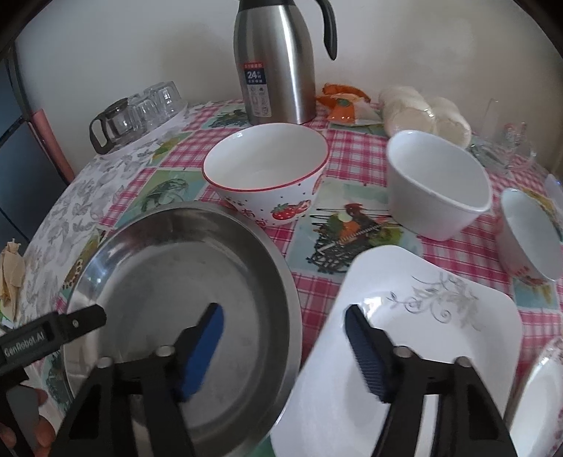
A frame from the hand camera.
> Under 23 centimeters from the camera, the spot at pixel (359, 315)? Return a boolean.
true
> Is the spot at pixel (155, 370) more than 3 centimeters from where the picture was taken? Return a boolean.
true
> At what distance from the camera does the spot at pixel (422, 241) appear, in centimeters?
18.6 centimeters
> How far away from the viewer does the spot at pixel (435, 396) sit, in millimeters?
96 millimeters
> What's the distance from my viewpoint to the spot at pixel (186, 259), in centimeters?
20.0 centimeters
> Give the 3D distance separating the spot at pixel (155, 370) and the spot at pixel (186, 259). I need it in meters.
0.151 meters
